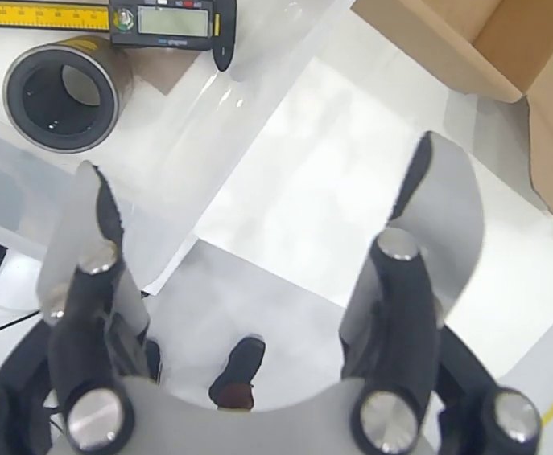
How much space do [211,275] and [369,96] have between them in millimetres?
968

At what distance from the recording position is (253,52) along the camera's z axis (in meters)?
0.232

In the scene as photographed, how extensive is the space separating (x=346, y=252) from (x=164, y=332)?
1.018 metres

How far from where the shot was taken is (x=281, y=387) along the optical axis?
148.1cm

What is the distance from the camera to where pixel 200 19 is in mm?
205

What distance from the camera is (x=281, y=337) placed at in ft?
4.495

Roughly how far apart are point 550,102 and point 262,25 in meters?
0.196

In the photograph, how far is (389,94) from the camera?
0.280 m

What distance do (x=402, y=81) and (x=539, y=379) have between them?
217.7 cm

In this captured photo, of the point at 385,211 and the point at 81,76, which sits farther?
the point at 385,211

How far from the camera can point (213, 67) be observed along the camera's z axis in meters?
0.236

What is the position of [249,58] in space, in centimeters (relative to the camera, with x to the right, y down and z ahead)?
(-1.7, -10.9, 23.5)

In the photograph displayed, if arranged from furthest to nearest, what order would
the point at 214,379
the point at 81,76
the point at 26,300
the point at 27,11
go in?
the point at 214,379
the point at 26,300
the point at 81,76
the point at 27,11

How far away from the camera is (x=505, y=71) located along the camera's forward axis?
247mm

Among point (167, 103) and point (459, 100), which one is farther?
point (459, 100)

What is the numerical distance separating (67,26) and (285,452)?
0.762ft

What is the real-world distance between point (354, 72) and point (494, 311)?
0.307 meters

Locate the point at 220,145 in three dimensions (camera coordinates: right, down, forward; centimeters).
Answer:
(-2.8, -4.2, 19.5)

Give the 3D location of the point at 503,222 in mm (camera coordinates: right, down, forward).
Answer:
(212, -5, 373)

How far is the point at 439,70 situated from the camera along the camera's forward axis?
26.0cm

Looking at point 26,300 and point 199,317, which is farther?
point 199,317

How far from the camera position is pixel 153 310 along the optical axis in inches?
46.31

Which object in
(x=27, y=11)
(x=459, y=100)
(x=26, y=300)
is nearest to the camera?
(x=27, y=11)
